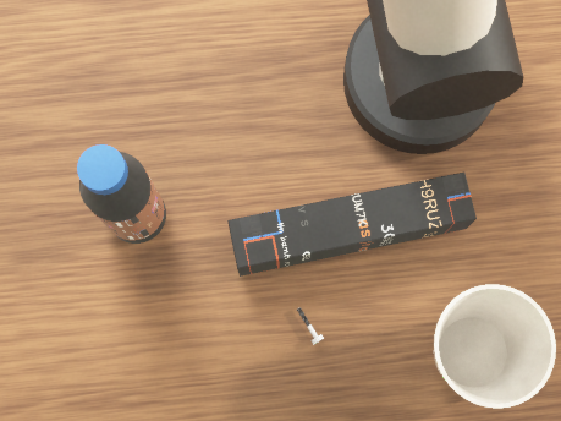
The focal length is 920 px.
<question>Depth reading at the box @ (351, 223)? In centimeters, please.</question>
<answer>68.8 cm</answer>
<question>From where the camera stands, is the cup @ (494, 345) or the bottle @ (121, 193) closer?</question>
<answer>the bottle</answer>
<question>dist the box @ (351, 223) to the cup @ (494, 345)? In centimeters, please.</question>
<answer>14.8 cm</answer>
